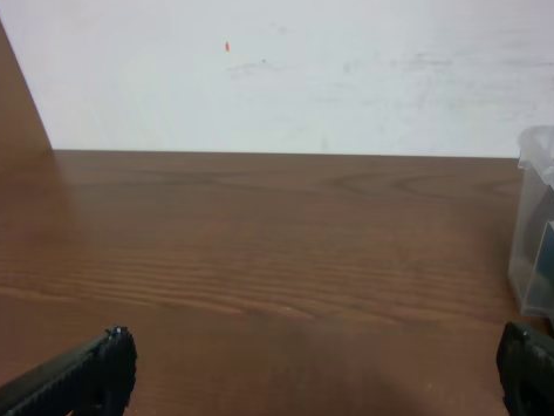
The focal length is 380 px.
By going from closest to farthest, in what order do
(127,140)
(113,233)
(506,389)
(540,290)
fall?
(506,389) → (540,290) → (113,233) → (127,140)

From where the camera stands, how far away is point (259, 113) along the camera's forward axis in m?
0.60

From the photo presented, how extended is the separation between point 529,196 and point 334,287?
0.18 m

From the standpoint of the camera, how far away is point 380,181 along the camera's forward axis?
1.728 ft

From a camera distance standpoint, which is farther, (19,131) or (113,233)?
(19,131)

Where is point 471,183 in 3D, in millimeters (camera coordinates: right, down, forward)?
(267, -34, 501)

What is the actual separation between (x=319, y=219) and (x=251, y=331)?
178 millimetres

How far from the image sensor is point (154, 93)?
0.62 m

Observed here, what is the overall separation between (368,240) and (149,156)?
422 millimetres

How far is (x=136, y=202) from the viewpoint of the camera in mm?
524

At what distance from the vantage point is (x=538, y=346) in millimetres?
74

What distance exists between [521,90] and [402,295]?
379mm

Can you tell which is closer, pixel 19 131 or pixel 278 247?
pixel 278 247

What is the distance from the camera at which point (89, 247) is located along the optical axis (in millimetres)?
439

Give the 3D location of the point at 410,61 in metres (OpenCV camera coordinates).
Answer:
(0.187, -0.205, 0.517)

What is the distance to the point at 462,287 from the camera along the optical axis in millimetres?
335

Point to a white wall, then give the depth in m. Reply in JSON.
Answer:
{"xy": [306, 68], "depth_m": 0.551}

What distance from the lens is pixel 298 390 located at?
0.27m
